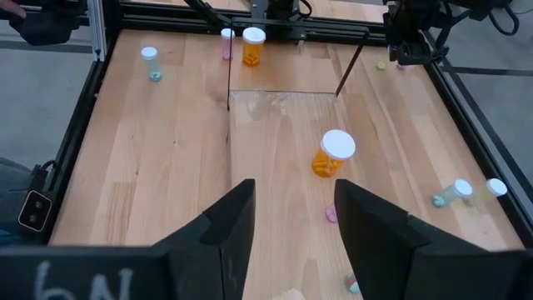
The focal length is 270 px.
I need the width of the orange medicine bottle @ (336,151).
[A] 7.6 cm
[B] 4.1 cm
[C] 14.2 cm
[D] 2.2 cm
[B] 4.1 cm
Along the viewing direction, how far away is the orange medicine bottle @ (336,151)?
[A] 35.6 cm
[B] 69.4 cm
[A] 35.6 cm
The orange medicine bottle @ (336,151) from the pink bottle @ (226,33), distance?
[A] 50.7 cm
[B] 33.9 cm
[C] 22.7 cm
[B] 33.9 cm
